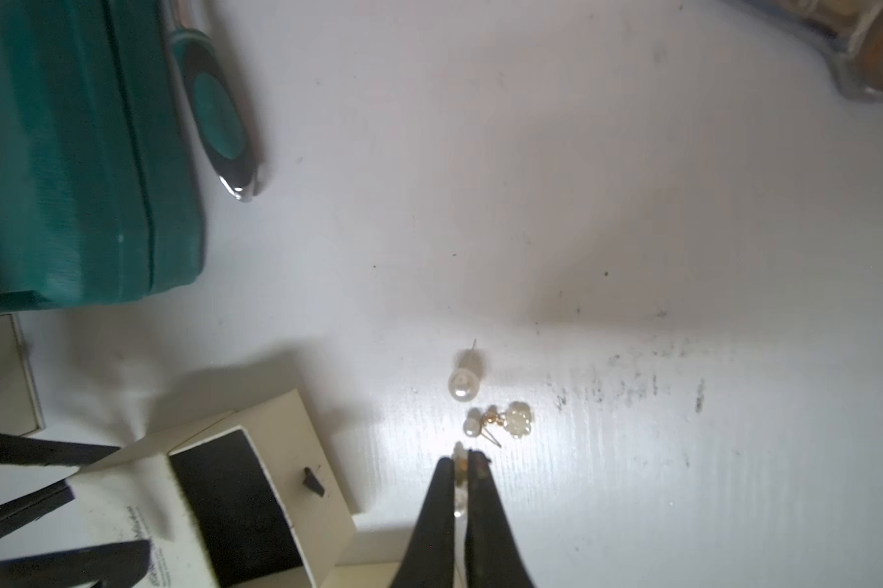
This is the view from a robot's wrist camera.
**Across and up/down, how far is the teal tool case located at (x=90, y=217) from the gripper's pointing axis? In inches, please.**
left: 5.3 in / up: 2.2 in

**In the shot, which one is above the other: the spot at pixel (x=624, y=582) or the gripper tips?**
the gripper tips

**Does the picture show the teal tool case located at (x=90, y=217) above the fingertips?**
yes

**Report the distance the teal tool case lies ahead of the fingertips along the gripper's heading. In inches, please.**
2.3 in

